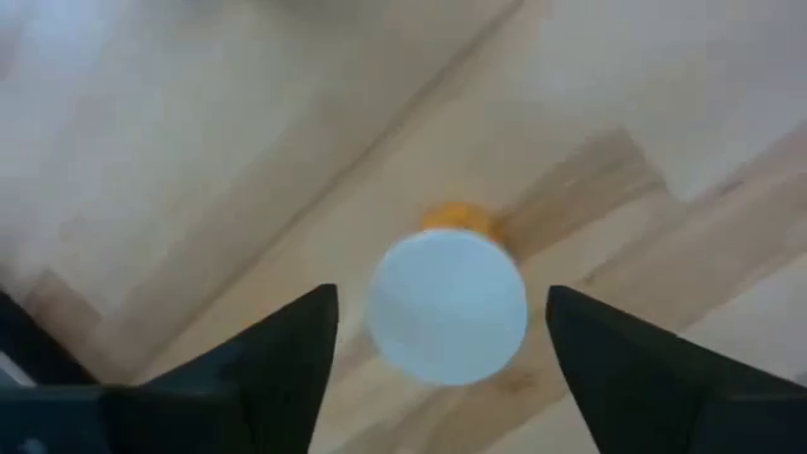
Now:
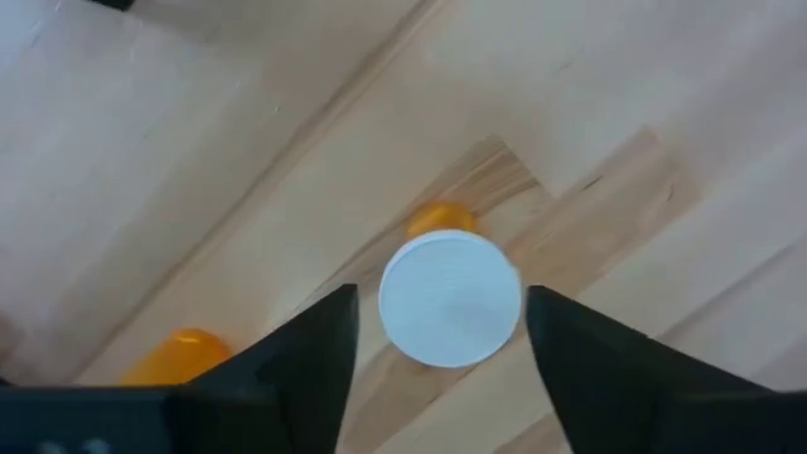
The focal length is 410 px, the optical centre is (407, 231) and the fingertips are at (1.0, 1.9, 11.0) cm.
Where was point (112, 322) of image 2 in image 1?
[185, 312]
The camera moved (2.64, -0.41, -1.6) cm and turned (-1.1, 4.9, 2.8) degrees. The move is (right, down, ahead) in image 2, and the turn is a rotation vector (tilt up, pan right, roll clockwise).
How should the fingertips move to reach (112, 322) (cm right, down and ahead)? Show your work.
Same point in image 1: (185, 312)
Lens distortion: small
Without the rotation = (185, 312) rotated by (1.1, -4.9, -2.8) degrees = (143, 320)
Parallax in x = 143 - 112 = 31 px
Pixels from centre = 143 - 407 = -264 px
Depth = (focal length * move right - pixels from centre * move ahead) / parallax = (410 * 2.64 - (-264) * (-1.6)) / 31 = (1082.4 - 422.4) / 31 = 660 / 31 = 21.3 cm
Right of the camera ≈ -15.5 cm
Down from the camera ≈ 4.8 cm
From the fingertips = (right, down, depth) - fingertips = (-15.5, 4.8, 21.3) - (1.0, 1.9, 11.0) = (-16.5, 2.9, 10.3) cm
Between the fingers? no
